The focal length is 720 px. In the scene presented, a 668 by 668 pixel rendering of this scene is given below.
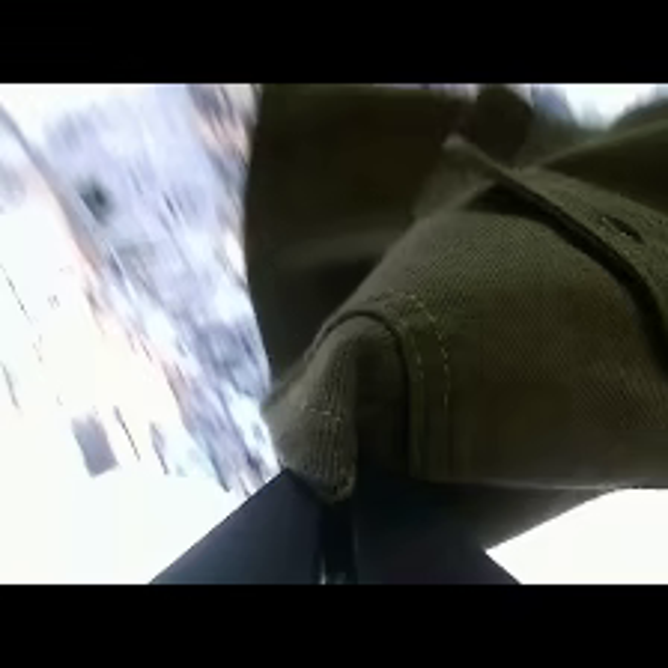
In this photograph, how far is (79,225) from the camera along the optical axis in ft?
1.48

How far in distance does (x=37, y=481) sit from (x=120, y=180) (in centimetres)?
19.4

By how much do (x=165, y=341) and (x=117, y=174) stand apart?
0.380 feet

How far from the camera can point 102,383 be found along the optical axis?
1.401ft

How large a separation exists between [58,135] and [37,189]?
0.04m

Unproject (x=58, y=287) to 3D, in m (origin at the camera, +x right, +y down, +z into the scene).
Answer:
(-0.158, -0.036, 0.439)

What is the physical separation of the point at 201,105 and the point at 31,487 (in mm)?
265

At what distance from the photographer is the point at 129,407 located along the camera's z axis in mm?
425

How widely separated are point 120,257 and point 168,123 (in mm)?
98

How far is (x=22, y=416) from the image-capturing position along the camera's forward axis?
41.8 cm

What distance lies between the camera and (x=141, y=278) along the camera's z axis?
44.5 cm

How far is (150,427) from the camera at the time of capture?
42.3 cm

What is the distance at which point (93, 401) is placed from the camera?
42.4cm

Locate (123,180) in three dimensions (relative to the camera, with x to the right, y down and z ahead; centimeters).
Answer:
(-12.3, -10.7, 46.0)

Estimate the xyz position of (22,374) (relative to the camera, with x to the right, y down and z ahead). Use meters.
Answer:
(-0.174, 0.016, 0.424)

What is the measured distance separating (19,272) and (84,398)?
90 mm

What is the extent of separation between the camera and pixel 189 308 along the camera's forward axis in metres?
0.44

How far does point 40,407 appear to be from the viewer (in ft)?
1.38
